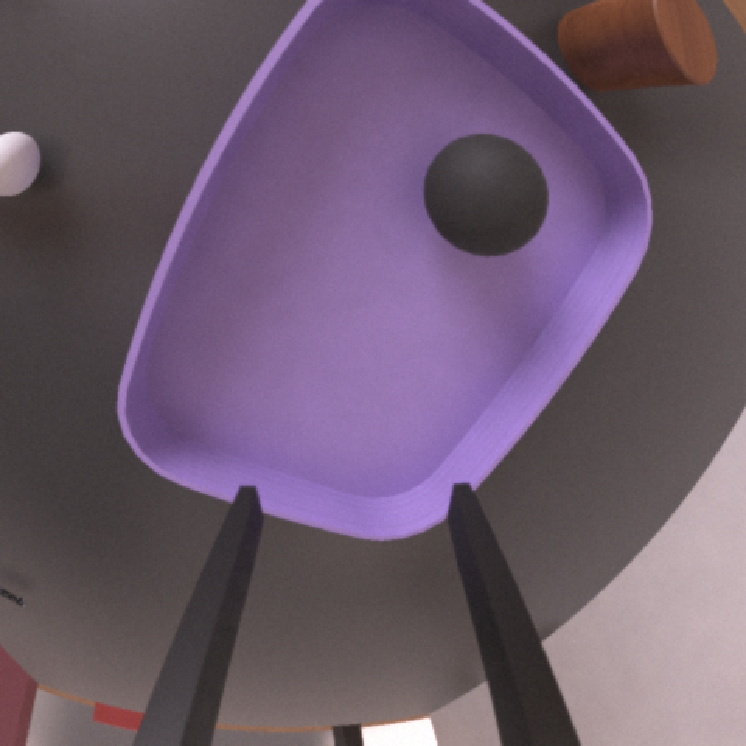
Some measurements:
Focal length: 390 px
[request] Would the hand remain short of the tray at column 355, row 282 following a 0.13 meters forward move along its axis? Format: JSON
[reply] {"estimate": false}
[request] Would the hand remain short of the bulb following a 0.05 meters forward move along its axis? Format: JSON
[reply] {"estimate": false}
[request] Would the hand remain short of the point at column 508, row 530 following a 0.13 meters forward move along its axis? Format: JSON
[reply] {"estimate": false}
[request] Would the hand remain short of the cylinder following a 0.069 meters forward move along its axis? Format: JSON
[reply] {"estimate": false}
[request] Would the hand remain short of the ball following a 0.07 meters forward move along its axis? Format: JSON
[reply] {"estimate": false}
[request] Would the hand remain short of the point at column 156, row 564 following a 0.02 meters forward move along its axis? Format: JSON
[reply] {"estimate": true}
